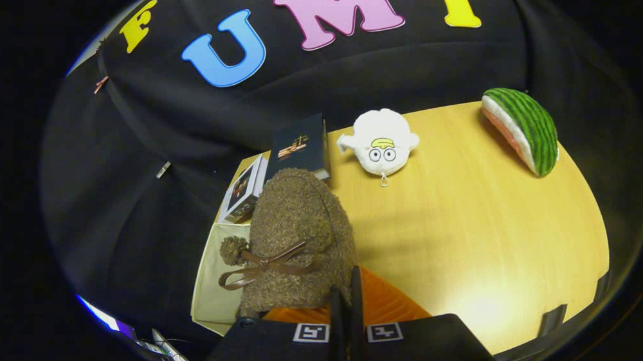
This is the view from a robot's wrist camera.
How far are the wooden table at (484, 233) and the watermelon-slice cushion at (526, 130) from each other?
About 10.4 inches apart.
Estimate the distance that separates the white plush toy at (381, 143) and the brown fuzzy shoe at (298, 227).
14.3 inches
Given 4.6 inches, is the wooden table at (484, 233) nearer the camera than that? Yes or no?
no
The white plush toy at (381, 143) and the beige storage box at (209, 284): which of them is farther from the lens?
The white plush toy, I'd say.
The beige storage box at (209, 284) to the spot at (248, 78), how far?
My estimate is 29.1 inches.
